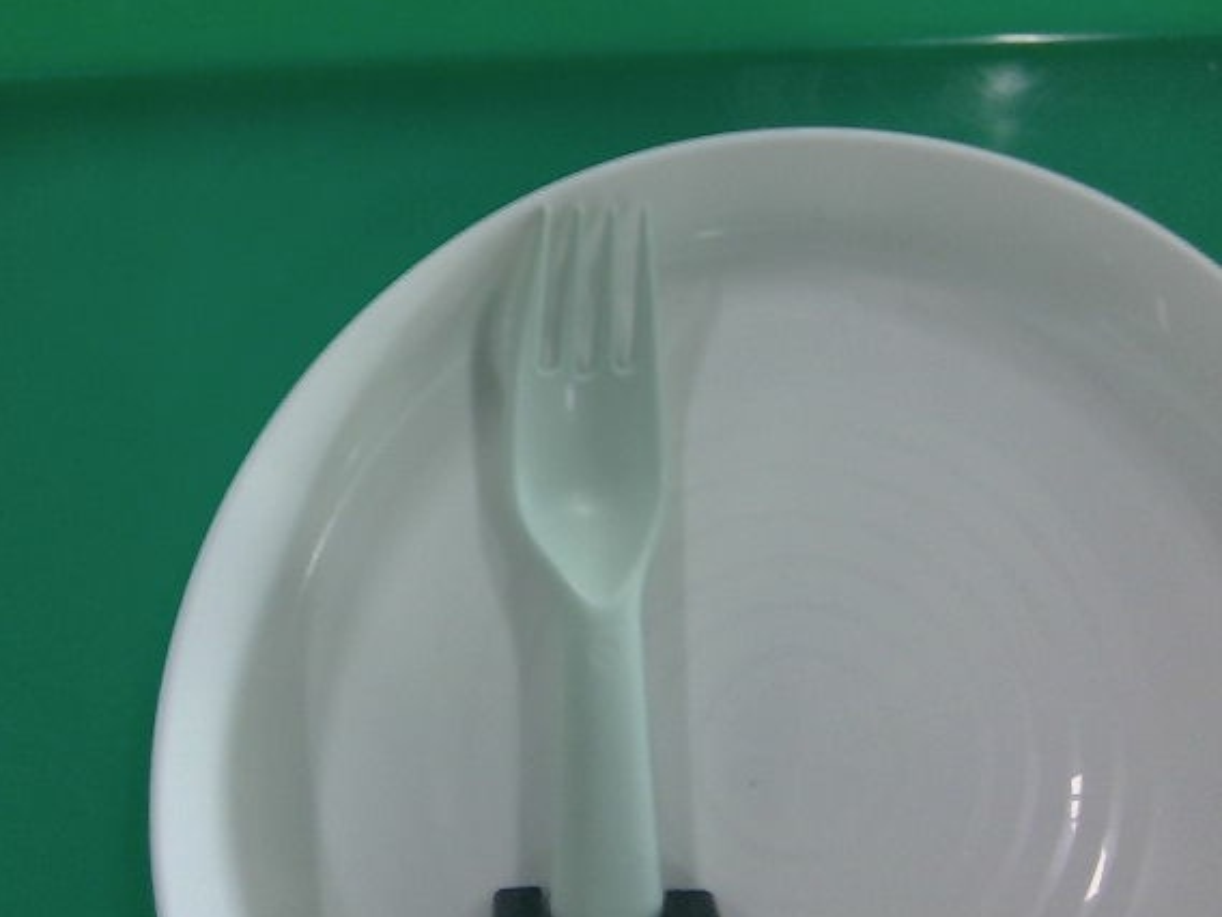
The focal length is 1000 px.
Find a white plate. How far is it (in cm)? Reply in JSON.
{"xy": [936, 599], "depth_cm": 15.6}
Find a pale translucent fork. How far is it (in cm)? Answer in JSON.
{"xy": [588, 427], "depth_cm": 15.2}
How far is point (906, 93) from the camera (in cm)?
16.5
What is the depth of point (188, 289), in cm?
16.1
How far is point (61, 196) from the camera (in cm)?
16.1
